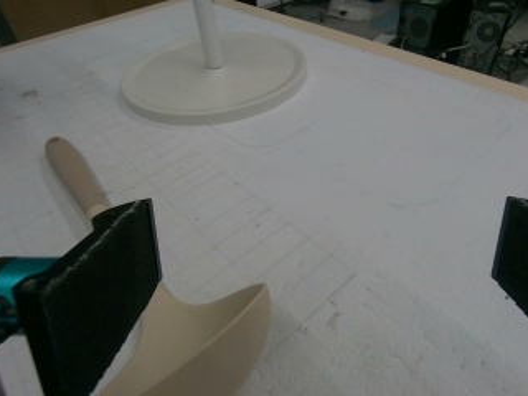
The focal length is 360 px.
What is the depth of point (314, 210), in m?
0.251
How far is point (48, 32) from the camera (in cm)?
168.3
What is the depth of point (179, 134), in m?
0.333
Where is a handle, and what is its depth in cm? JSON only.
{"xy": [70, 164], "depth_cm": 28.5}
